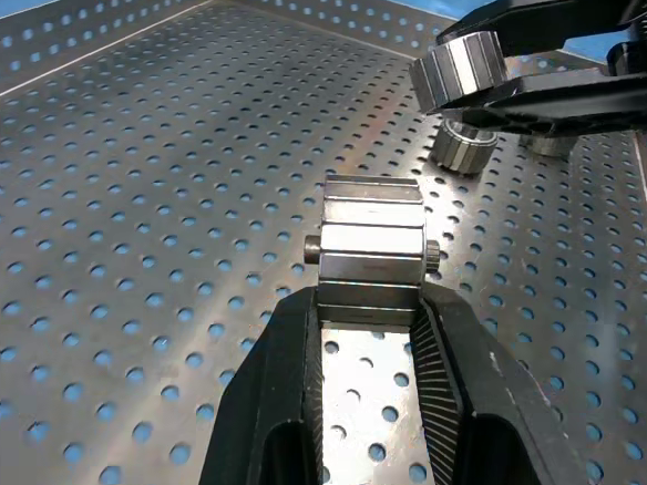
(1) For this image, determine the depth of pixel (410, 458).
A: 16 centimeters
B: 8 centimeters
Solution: A
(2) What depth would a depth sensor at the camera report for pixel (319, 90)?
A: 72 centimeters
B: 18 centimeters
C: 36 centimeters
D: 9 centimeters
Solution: C
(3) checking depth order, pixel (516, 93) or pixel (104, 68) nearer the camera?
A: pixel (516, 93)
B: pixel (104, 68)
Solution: A
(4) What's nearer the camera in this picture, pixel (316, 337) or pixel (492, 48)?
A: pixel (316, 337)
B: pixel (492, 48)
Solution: A
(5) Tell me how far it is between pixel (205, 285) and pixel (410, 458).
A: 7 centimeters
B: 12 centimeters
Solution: B
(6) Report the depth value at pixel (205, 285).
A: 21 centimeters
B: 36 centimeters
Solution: A
